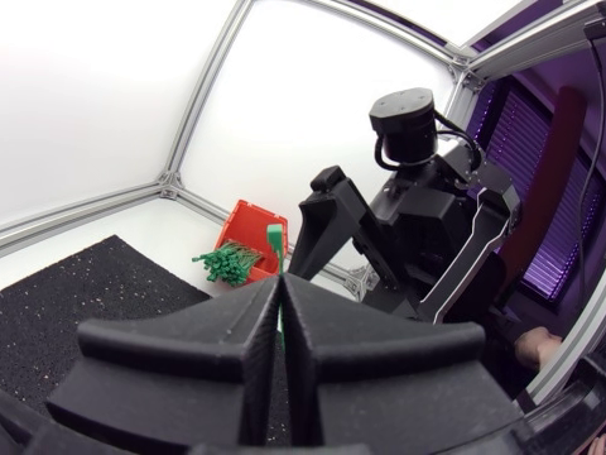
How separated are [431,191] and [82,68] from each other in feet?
1.872

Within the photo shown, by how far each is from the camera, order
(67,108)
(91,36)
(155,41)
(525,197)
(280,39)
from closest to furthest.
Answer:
(91,36) < (67,108) < (155,41) < (280,39) < (525,197)

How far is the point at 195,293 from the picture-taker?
0.503 meters

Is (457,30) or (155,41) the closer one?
(155,41)

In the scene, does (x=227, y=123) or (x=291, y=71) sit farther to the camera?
(x=227, y=123)

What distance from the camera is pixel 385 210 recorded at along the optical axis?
0.235m

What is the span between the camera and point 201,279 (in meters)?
0.570

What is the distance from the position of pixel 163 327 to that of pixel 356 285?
84.5cm

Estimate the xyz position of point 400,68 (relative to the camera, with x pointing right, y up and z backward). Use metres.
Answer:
(0.299, 0.458, -0.716)

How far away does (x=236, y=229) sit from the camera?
2.509 ft

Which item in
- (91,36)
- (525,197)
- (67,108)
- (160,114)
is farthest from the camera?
(525,197)

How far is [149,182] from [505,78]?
2991mm

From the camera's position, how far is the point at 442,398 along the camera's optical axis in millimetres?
38

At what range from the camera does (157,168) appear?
78.8cm

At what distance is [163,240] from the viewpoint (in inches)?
24.55

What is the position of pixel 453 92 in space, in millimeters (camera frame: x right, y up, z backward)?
(454, 383, -692)

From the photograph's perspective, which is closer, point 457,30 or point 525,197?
point 457,30

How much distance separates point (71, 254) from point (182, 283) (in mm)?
231

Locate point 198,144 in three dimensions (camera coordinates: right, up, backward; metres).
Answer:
(-0.327, 0.259, -0.833)

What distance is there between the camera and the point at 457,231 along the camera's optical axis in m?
0.195

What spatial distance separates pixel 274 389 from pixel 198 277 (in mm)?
296

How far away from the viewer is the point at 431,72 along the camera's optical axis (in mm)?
708

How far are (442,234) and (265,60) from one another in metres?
0.773
